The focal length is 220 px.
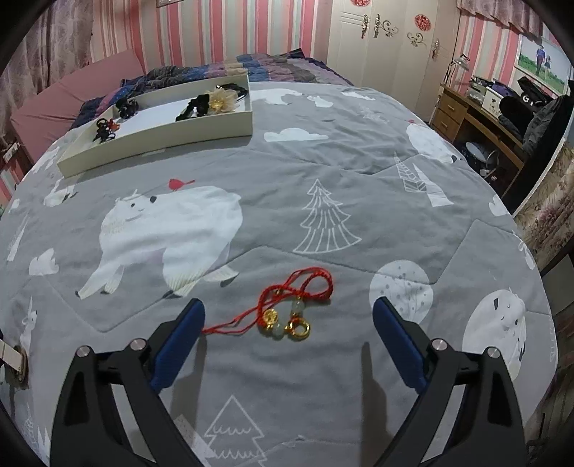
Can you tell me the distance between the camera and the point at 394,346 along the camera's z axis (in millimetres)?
83

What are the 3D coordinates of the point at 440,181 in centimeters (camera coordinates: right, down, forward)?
(19.9, -7.1, 23.2)

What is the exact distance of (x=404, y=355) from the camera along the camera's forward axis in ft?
0.236

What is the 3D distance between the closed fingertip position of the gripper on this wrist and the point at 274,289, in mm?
15

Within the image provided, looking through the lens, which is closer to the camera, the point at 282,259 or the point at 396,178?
the point at 282,259

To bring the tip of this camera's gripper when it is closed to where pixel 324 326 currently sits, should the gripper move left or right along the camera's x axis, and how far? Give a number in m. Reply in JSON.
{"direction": "right", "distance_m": 0.022}

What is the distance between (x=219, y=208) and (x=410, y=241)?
16.8cm

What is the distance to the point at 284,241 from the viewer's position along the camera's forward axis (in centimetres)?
16.5

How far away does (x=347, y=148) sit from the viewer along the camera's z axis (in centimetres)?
25.1

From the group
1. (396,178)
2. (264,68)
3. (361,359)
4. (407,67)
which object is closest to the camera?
(361,359)

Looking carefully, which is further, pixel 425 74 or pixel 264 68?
pixel 425 74

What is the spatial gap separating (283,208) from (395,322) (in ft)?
0.421

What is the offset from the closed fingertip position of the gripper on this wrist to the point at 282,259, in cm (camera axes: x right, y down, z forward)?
(-0.4, -2.0, 2.7)

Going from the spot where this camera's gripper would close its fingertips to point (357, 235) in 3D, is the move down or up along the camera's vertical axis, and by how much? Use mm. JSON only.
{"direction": "up", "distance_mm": 37}

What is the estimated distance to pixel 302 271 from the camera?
151 mm

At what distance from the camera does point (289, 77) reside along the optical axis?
1.164 m

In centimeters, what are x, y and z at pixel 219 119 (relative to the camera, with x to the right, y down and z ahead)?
(-8.2, -14.0, 23.1)

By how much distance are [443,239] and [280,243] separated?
157 millimetres

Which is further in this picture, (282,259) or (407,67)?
(407,67)

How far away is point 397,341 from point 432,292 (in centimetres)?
9.0

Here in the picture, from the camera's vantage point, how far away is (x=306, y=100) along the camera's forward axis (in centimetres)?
34.7

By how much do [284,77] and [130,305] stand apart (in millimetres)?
1508

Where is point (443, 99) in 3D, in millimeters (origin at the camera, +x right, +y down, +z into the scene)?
(1555, -1354, 1461)

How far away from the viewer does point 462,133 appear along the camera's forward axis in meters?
1.399

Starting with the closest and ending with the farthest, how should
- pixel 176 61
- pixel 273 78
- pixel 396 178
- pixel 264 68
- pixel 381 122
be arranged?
1. pixel 396 178
2. pixel 381 122
3. pixel 273 78
4. pixel 264 68
5. pixel 176 61

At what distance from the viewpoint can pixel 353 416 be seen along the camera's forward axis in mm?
93

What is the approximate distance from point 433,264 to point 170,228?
0.736 feet
